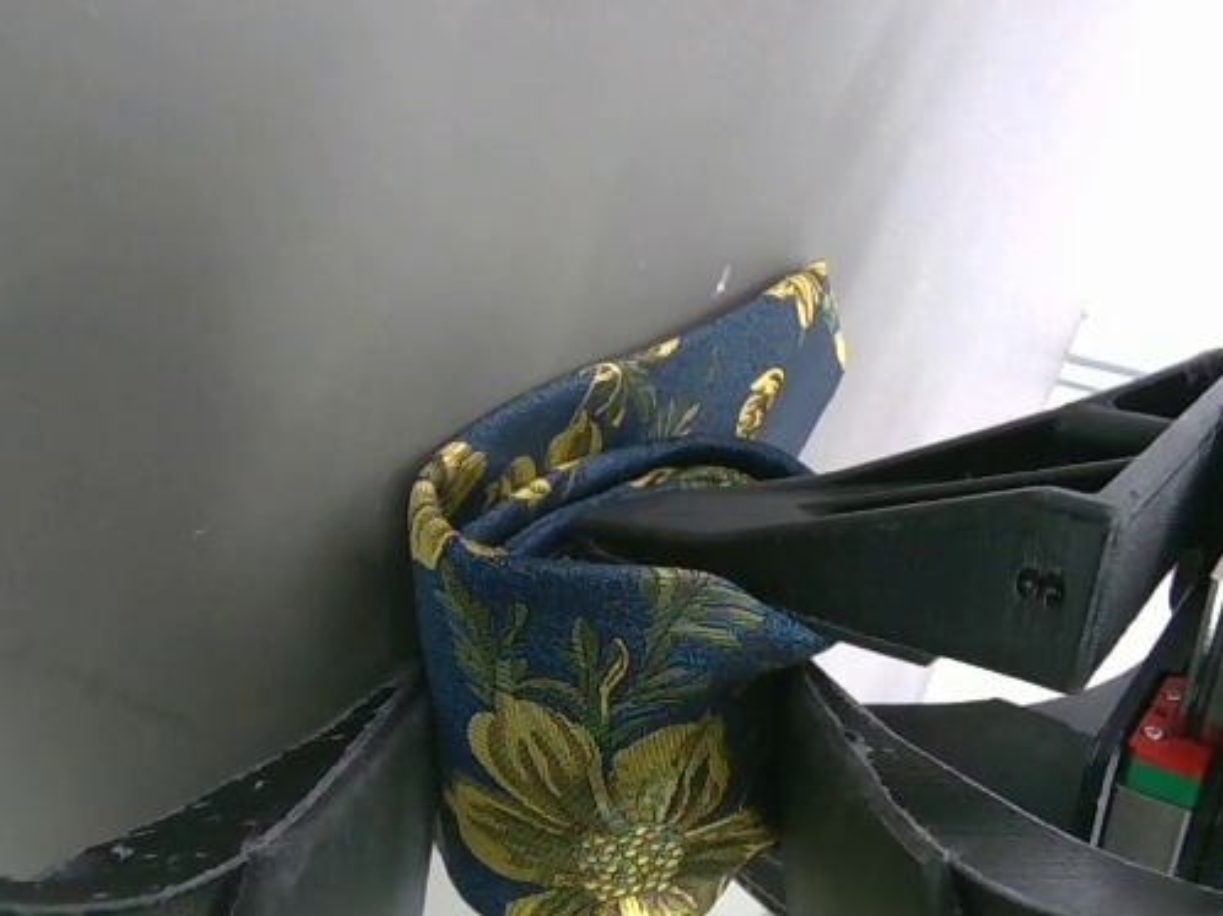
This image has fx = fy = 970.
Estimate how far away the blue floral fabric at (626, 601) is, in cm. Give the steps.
Actual span ~ 4.7 cm
Edges: (416, 589), (774, 611)
Span in the image = sqrt((774 - 416)**2 + (611 - 589)**2) = 359 px
Distance from the camera = focal length * actual span / span in the image = 970 * 4.7 / 359 = 12.7 cm
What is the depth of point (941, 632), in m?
0.117
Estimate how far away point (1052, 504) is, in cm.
10.9
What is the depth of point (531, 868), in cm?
13.0
